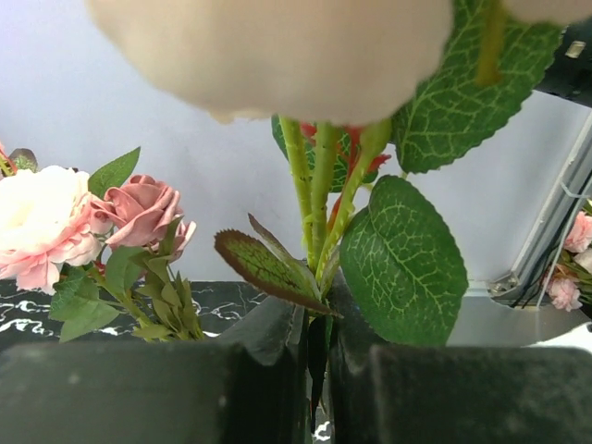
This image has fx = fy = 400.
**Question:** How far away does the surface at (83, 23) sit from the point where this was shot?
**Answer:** About 453 mm.

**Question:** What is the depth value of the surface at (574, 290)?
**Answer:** That's 657 mm.

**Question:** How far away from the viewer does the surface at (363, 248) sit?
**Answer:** The surface at (363, 248) sits about 92 mm away.

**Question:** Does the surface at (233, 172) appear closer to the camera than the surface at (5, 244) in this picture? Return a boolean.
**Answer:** false

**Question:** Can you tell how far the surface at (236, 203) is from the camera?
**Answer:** I'd say 621 mm.

